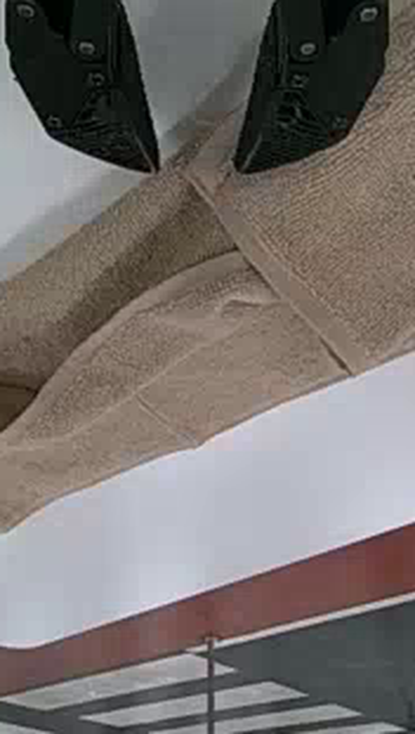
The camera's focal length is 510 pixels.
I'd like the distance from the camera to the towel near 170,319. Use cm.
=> 23.8 cm
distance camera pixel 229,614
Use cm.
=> 295.7 cm
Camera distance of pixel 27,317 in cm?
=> 25.9 cm
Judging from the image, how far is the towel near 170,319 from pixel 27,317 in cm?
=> 7.8 cm
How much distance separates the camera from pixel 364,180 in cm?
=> 19.2 cm
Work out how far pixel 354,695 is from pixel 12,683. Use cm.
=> 282.3 cm
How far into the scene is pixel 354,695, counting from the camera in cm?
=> 438.0 cm
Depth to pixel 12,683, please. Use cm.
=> 415.2 cm
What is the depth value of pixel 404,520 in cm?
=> 43.1 cm
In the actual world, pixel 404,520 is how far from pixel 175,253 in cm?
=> 32.4 cm
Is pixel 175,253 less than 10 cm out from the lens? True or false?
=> false
